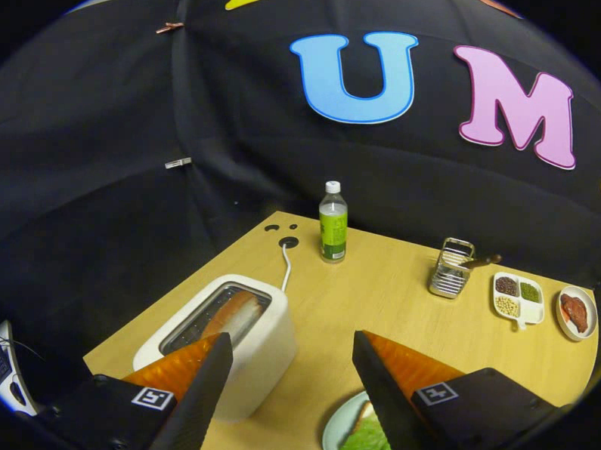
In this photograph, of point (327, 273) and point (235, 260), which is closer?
point (327, 273)

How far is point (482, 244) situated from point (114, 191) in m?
1.15

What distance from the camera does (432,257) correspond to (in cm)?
60.3

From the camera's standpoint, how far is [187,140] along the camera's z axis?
0.81m

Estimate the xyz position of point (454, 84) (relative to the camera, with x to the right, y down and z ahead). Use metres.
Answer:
(0.376, -0.403, 0.418)

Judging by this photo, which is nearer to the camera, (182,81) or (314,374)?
(314,374)

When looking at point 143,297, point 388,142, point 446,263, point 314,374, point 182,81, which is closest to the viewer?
point 314,374

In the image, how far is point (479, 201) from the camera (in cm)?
53.9

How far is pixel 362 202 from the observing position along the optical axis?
0.73 meters

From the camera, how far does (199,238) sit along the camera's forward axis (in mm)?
981

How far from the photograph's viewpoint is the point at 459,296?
45.7 centimetres

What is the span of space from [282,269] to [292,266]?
0.095 feet

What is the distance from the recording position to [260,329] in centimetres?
24.3

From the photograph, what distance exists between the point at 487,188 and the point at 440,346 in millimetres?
468

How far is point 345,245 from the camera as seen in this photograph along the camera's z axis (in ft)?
1.95

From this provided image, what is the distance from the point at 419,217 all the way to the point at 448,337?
0.40 meters

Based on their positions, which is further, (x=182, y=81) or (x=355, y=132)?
(x=182, y=81)

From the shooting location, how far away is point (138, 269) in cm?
75.2

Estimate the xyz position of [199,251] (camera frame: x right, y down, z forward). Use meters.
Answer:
(-0.430, 0.123, 0.987)

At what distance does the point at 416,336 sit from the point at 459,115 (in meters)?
0.58

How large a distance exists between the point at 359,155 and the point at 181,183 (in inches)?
25.45

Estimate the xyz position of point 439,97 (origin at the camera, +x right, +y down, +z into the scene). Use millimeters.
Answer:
(341, -366, 461)

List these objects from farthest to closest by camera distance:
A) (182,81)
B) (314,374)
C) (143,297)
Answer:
(143,297) → (182,81) → (314,374)
